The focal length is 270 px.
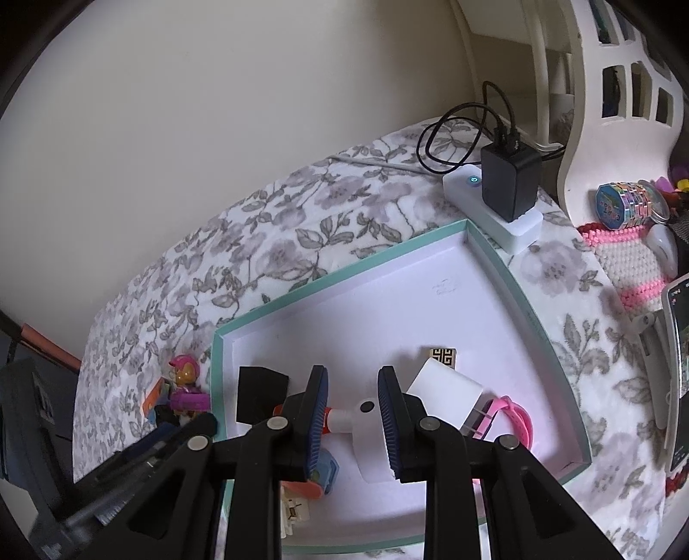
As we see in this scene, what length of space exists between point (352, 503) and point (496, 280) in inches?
8.62

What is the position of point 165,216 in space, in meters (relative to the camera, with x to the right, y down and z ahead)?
(-0.411, -0.194, 0.466)

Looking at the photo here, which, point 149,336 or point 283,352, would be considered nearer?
point 283,352

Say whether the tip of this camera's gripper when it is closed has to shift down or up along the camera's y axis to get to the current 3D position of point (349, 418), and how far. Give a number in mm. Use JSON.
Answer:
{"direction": "down", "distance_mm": 49}

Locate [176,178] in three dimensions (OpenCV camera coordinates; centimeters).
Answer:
(-34.8, -25.4, 40.8)

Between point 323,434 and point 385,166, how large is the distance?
0.344m

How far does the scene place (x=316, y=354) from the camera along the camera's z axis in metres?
0.240

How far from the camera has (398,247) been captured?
0.760ft

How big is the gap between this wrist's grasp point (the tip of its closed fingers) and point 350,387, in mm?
91

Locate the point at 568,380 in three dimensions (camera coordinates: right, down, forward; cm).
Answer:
(14.5, 5.1, 12.6)

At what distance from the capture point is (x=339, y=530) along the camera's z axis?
0.155 meters

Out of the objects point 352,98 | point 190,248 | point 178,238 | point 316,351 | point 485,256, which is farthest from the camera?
point 178,238

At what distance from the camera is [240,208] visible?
0.445m

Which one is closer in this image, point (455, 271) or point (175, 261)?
point (455, 271)

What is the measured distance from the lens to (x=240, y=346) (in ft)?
0.919

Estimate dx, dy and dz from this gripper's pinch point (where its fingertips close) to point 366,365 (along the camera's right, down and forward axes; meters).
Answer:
(0.013, 0.015, 0.089)

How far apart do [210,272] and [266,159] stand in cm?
23.2

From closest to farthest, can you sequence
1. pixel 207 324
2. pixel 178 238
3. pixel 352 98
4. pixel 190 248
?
pixel 207 324
pixel 352 98
pixel 190 248
pixel 178 238

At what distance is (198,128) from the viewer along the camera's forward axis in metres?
0.344

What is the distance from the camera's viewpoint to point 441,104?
37.5cm

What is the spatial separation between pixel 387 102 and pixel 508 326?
1.397 feet

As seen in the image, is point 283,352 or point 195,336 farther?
point 195,336

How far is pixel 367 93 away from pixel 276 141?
0.613 ft

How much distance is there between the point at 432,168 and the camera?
0.307m

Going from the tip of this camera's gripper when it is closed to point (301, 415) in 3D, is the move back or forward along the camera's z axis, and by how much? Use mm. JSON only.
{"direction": "back", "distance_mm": 45}

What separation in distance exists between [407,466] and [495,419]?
137mm

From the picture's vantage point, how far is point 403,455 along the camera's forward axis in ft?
0.222
